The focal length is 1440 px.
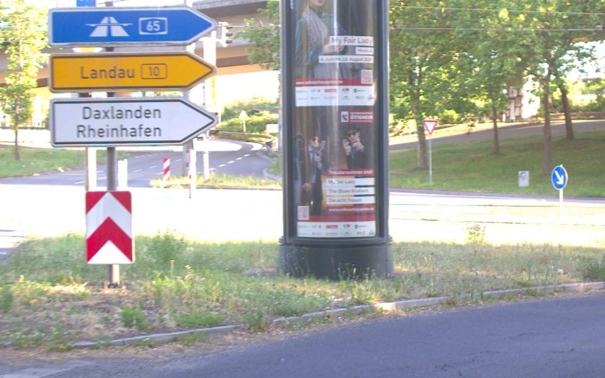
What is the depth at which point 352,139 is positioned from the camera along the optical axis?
18575 millimetres

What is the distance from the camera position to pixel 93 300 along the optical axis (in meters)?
14.4

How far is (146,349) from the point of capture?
471 inches

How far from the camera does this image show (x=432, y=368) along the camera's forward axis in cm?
1207

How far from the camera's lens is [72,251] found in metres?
20.9

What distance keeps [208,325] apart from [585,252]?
12529mm

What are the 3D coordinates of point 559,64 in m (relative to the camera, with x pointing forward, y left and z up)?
(62.56, -11.09, 5.36)

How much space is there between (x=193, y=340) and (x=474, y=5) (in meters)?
52.9

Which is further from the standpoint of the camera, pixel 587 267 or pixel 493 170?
pixel 493 170

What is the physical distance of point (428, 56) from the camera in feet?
217

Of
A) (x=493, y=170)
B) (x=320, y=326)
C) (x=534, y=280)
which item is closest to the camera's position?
(x=320, y=326)

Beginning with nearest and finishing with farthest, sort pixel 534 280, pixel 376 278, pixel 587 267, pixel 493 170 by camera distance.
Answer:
pixel 376 278, pixel 534 280, pixel 587 267, pixel 493 170

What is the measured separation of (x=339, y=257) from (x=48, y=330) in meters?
7.13

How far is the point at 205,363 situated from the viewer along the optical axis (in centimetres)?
1179

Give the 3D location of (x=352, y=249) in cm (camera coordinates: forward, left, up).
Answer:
(1867, -65, -78)

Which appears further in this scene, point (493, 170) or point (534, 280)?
point (493, 170)

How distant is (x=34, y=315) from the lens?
1350 cm

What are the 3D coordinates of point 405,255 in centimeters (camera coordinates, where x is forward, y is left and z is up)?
(2274, -162, -104)

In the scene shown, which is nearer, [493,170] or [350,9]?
[350,9]

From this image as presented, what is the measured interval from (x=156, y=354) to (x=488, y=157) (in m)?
67.4

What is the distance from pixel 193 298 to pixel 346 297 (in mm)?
2781

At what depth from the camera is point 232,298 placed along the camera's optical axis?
1448 centimetres

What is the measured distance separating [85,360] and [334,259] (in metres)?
7.65
